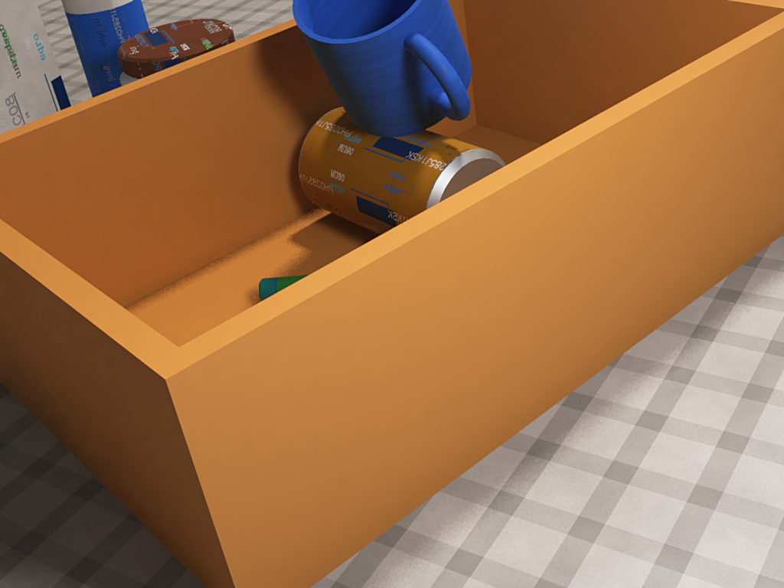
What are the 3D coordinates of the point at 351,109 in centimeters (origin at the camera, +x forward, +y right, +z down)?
(56.8, -2.3, -10.2)

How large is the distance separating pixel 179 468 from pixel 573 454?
17.3cm

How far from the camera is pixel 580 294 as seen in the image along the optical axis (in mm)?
450

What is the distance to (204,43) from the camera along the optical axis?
0.685 m

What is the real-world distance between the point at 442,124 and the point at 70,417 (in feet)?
1.170

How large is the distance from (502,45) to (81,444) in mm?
381

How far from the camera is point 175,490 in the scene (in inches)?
14.56

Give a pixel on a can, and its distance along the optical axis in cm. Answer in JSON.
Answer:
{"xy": [385, 171], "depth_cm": 56.1}

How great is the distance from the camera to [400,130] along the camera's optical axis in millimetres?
567

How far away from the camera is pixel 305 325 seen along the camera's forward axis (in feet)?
1.143

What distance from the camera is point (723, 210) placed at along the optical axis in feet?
1.664

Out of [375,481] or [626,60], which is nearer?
[375,481]

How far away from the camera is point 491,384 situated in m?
0.429

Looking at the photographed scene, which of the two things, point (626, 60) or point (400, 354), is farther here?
point (626, 60)

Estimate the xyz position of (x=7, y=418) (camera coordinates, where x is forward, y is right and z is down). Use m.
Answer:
(0.519, -0.196, 0.063)

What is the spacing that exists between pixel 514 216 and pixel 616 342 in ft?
0.370

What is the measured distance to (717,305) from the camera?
0.511m

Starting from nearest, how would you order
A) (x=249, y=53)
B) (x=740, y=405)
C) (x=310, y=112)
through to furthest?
(x=740, y=405) → (x=249, y=53) → (x=310, y=112)
